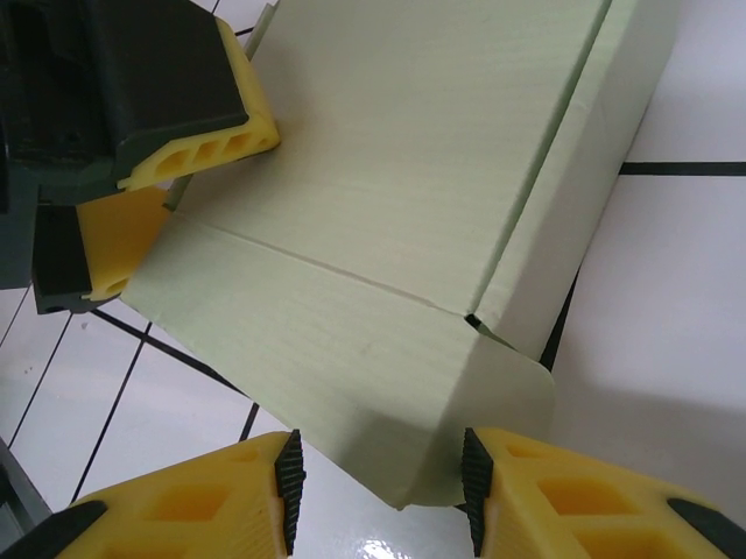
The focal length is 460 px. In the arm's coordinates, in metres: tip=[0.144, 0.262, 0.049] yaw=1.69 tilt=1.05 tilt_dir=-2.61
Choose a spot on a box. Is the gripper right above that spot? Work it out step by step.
Box: at (423, 209)
Going straight down, the gripper lands at: (392, 455)
Offset right in the image ≈ 0.012 m
Offset up in the image ≈ 0.057 m
Image right, in the arm's axes = (cos(yaw), sin(yaw)) = (cos(1.69), sin(1.69)) = (-0.119, 0.993)
Image up, in the arm's axes = (-sin(yaw), cos(yaw)) = (-0.993, -0.119)
Move = offset right · image right + offset up · image up = 0.012 · (-0.119, 0.993) + 0.057 · (-0.993, -0.119) = (-0.058, 0.005) m
New position = tip + move = (0.144, 0.262) + (-0.058, 0.005) = (0.086, 0.267) m
Distance to move = √((-0.058)² + 0.005²) = 0.058 m
Lined up (within 0.02 m)? 0.058 ≥ 0.02, so no
